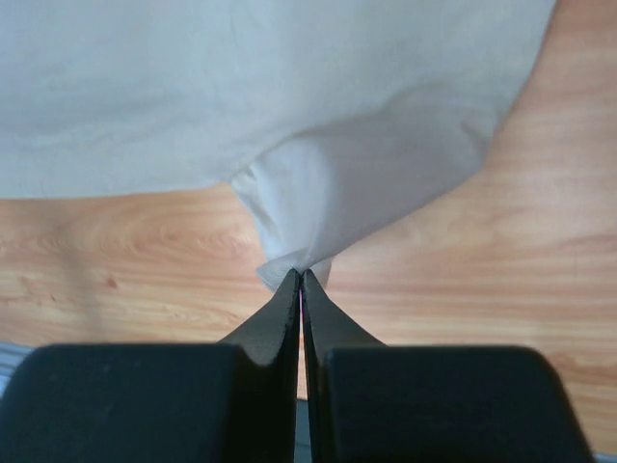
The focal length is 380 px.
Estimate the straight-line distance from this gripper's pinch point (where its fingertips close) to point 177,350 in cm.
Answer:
11.5

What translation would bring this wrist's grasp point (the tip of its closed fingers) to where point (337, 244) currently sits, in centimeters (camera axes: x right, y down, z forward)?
(2.9, -0.8, 15.8)

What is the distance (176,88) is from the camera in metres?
0.335

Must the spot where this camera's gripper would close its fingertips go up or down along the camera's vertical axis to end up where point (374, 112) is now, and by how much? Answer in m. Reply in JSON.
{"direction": "up", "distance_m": 0.106}

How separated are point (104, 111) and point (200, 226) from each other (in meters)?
0.156

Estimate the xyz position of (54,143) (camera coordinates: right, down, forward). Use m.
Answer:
(-0.286, -0.099, 0.422)

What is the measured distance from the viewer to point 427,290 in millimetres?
292

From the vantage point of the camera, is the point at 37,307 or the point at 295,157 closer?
the point at 295,157

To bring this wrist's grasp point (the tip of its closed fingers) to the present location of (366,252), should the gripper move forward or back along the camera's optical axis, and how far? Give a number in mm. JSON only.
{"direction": "forward", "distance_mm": 155}

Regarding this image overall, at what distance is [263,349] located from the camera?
2.93 inches

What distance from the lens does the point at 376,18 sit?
25.4 centimetres

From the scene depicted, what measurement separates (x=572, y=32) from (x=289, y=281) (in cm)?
22.5

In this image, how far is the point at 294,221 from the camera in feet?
1.030

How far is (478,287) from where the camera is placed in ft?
0.902

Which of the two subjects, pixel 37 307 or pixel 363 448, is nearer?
pixel 363 448

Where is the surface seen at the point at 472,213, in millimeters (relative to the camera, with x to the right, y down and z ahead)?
(119, -11, 263)

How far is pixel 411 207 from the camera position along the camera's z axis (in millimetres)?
278

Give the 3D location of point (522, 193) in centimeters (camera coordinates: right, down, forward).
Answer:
(14.5, -2.4, 24.7)

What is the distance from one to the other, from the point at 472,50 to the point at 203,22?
212 mm

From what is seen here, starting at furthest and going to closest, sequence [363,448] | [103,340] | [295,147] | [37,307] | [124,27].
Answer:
[37,307] → [103,340] → [124,27] → [295,147] → [363,448]

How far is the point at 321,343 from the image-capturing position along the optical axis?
79 mm

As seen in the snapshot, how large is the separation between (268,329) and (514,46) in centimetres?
23.8

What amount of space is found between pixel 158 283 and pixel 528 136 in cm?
37.4

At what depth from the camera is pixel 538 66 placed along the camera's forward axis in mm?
225

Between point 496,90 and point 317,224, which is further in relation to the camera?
point 317,224

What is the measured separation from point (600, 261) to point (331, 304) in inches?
8.93

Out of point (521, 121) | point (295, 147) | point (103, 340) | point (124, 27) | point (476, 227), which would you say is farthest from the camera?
point (103, 340)
